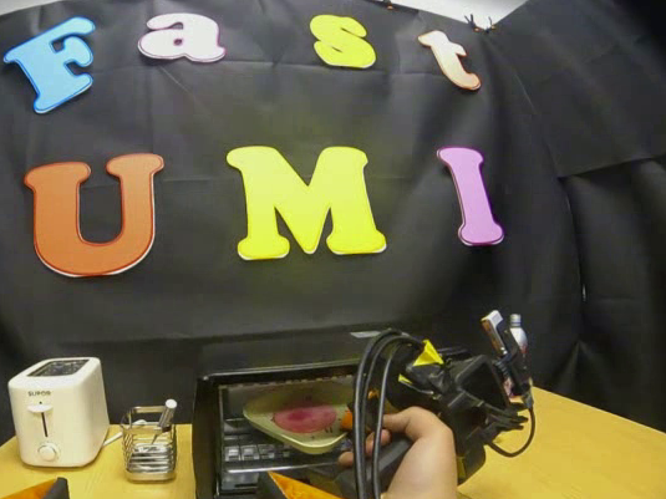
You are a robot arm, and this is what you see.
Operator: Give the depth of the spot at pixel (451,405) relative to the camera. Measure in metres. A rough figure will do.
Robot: Close to 0.26m.
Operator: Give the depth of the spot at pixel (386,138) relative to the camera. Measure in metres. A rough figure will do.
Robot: Close to 0.98m.
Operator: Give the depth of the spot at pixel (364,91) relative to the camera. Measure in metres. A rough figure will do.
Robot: Close to 0.99m.
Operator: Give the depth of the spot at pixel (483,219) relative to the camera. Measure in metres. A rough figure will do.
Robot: Close to 0.97m.
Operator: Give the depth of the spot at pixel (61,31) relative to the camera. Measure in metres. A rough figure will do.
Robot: Close to 0.72m.
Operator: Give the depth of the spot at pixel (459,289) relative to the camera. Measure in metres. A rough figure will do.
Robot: Close to 0.93m.
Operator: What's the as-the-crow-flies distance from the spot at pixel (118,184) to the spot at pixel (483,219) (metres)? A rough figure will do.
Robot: Somewhere around 0.85m.
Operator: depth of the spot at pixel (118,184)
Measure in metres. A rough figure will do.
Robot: About 0.71m.
